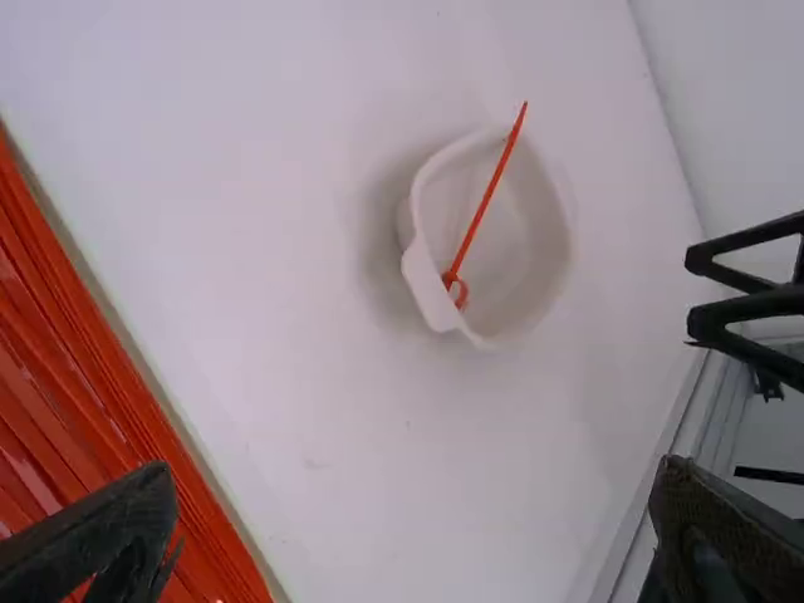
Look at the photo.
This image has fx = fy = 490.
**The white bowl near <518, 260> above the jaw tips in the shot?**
Yes.

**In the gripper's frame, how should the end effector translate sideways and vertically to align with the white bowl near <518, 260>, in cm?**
9.4 cm to the right / 8.4 cm down.

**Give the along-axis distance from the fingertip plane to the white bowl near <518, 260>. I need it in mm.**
About 343 mm.

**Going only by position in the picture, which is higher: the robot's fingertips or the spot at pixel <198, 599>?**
The robot's fingertips.

